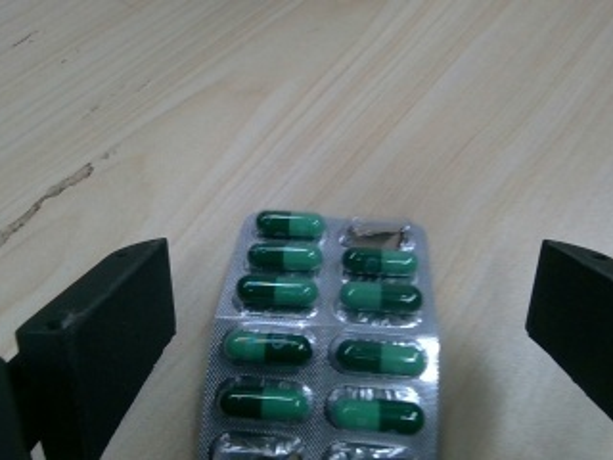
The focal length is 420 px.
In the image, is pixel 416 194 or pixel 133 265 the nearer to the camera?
pixel 133 265

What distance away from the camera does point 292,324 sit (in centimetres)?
11.1

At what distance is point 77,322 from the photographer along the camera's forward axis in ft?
0.204

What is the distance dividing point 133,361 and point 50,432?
17mm

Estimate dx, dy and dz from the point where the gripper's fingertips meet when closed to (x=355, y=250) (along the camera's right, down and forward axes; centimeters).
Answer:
(0.3, -0.2, 0.8)

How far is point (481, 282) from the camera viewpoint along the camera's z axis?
0.123 metres

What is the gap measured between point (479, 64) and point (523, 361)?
117 mm

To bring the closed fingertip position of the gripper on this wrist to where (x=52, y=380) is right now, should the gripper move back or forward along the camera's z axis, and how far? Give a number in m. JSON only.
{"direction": "back", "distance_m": 0.052}

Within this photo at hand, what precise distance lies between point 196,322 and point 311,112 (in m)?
0.087

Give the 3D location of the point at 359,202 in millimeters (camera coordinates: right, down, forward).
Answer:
(17, -9, 138)

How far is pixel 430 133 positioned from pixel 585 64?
76 millimetres

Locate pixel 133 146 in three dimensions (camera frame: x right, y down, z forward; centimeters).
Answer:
(-6.3, -3.0, 15.1)

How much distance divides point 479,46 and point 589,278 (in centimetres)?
12.9

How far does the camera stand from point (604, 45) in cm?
16.9

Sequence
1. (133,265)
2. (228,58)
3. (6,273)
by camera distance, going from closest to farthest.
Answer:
(133,265)
(6,273)
(228,58)

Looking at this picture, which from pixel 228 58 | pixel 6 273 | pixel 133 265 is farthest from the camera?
pixel 228 58

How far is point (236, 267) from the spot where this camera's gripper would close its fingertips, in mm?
34

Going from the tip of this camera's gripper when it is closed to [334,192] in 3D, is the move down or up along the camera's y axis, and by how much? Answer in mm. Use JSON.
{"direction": "up", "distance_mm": 20}

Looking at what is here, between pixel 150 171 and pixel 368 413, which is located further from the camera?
pixel 150 171

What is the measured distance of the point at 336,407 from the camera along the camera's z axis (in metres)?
0.099

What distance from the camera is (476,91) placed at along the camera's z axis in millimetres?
159

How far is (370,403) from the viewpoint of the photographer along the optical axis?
98mm

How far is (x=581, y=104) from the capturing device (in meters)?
0.155

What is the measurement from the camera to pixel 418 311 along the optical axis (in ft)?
0.363

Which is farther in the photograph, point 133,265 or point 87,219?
point 87,219

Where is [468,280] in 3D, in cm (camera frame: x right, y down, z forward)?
(4.9, 1.5, 12.4)

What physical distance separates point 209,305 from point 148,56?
11.4 centimetres
